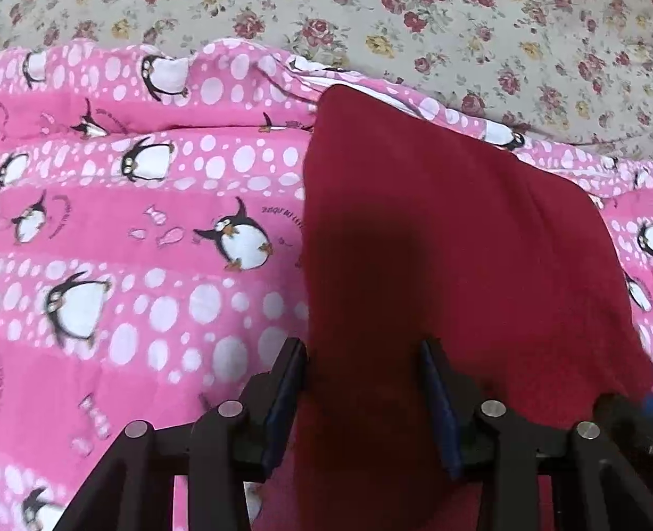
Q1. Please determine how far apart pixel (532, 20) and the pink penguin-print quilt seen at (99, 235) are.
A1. 46.2cm

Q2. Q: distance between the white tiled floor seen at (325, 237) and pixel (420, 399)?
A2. white tiled floor not visible

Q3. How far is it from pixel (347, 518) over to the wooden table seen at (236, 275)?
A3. not visible

